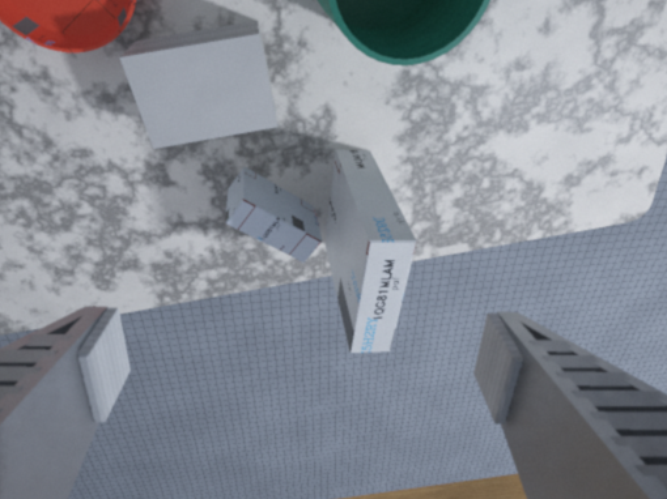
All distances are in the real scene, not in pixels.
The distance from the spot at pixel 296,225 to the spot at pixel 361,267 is 7.2 cm.
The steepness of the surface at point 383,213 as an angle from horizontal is 90 deg.
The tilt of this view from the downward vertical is 37 deg.
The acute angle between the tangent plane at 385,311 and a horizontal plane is 0 deg.
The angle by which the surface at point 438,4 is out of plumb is 0 deg.
